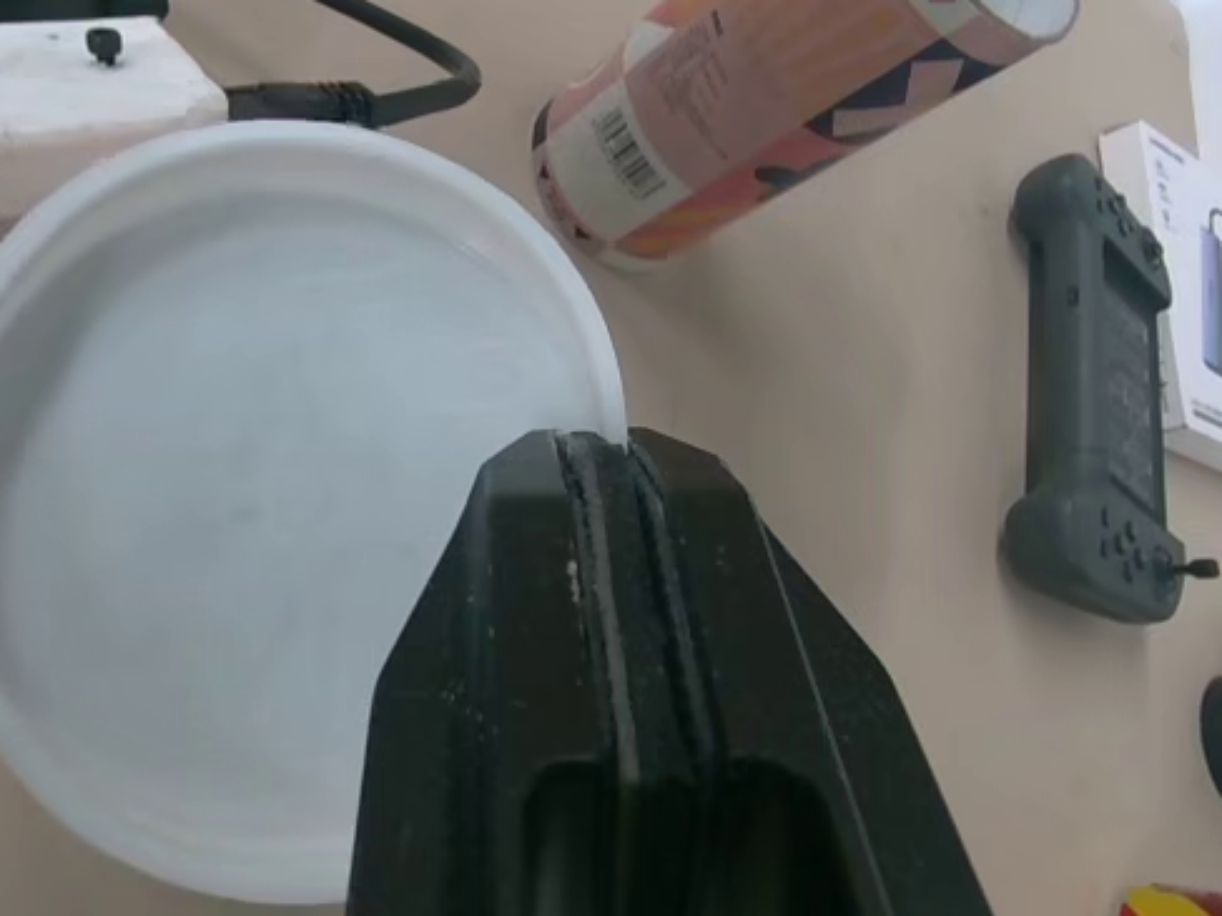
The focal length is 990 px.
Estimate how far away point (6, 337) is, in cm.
9.0
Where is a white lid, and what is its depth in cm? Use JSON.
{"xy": [224, 387], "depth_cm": 10.3}
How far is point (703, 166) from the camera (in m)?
0.285
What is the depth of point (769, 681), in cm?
6.1
